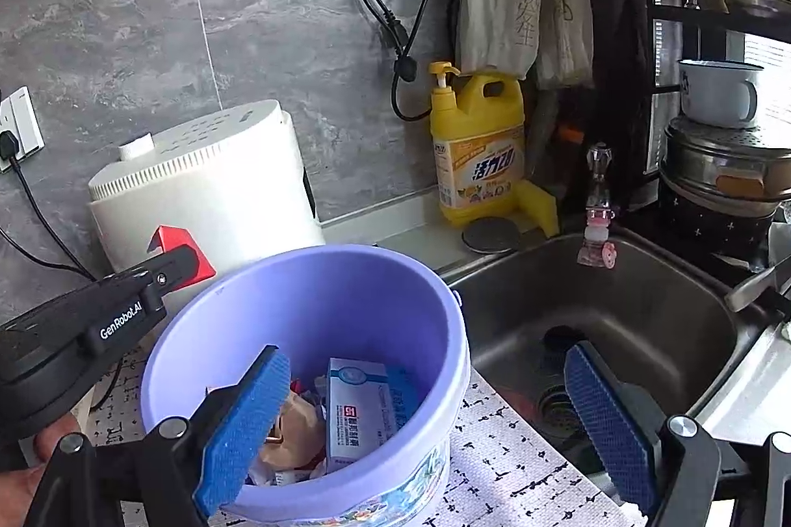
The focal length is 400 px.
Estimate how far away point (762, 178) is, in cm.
34.8
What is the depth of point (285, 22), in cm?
43.0
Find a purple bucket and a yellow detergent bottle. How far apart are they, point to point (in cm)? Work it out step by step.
Purple bucket: pixel (319, 303), depth ≈ 29.7 cm
Yellow detergent bottle: pixel (478, 130), depth ≈ 53.1 cm
Difference across the image ≈ 24.9 cm
Depth difference = 53.1 - 29.7 = 23.4 cm
Distance = √(difference across the image² + depth difference²) = √(24.9² + 23.4²) = 34.2 cm
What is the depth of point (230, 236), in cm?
28.1
